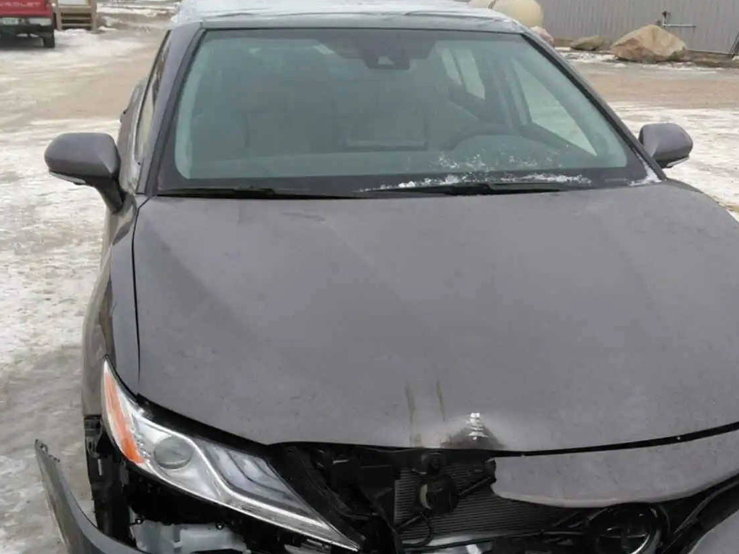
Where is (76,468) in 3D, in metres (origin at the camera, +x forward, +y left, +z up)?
(3.20, 1.02, -0.67)

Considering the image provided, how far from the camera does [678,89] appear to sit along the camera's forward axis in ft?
54.5

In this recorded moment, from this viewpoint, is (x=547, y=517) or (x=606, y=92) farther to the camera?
(x=606, y=92)

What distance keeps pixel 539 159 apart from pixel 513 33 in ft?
2.68

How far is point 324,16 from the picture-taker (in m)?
3.45

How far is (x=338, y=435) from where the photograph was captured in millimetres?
1664

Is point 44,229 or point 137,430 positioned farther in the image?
point 44,229

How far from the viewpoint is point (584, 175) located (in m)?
2.90

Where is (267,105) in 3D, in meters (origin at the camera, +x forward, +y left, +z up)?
(3.04, 0.33, 0.55)

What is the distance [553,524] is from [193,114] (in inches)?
73.4

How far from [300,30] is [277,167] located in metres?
0.75

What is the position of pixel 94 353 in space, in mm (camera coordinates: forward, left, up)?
(2126, 630, -178)

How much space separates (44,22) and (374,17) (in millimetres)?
23182

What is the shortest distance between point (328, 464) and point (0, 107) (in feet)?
43.4

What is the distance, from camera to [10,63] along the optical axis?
830 inches

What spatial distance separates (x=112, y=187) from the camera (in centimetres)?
296

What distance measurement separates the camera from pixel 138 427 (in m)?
1.77

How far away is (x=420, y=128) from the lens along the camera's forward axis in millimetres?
3093

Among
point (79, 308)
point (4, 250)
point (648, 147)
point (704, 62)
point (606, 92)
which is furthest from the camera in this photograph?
point (704, 62)

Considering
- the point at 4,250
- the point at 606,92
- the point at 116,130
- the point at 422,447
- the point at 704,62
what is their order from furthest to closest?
the point at 704,62 → the point at 606,92 → the point at 116,130 → the point at 4,250 → the point at 422,447

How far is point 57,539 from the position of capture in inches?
112

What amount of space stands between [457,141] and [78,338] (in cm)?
234

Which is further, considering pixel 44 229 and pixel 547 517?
pixel 44 229
